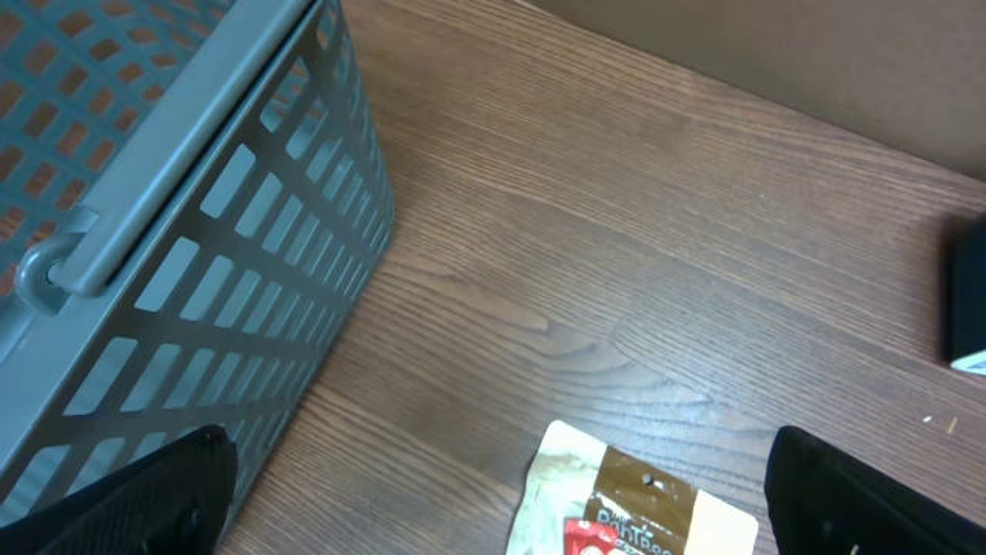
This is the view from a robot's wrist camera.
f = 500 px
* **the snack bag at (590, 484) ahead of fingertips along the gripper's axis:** 7.1in
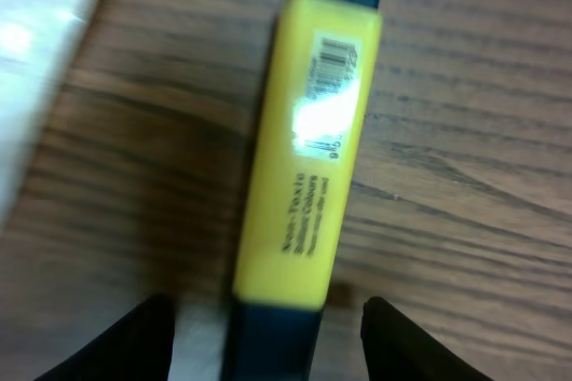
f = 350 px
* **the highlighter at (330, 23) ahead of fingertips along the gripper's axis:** 0.6in
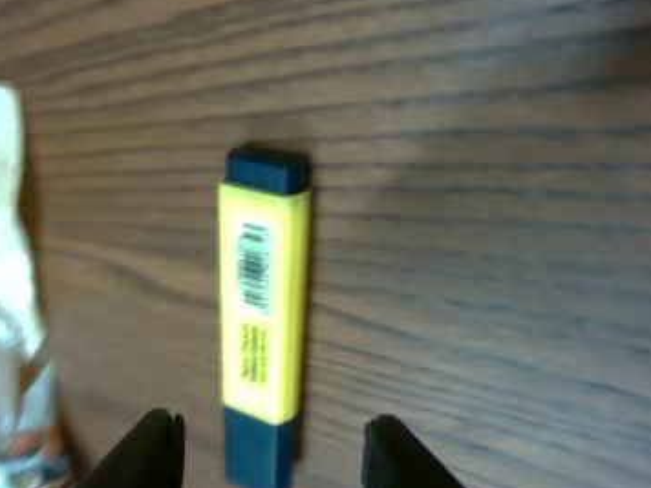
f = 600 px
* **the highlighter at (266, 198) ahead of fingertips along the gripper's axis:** 2.8in
